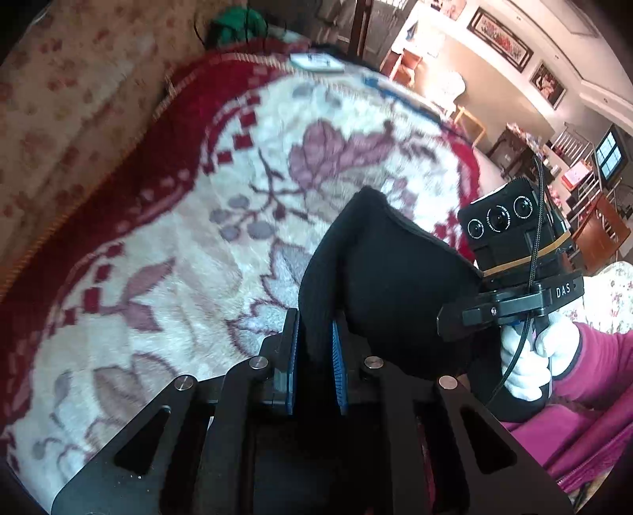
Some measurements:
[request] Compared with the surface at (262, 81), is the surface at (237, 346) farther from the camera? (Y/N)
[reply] N
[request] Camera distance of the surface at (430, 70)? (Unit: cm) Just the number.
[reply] 311.7
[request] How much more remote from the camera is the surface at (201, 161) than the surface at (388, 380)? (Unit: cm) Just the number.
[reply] 21.0
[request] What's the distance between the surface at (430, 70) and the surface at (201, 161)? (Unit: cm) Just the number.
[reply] 500.5
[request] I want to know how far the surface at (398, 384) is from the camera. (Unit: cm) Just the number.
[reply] 7.0
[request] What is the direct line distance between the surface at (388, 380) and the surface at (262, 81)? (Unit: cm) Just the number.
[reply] 37.0
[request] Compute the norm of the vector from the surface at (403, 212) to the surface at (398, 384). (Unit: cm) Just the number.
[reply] 24.4
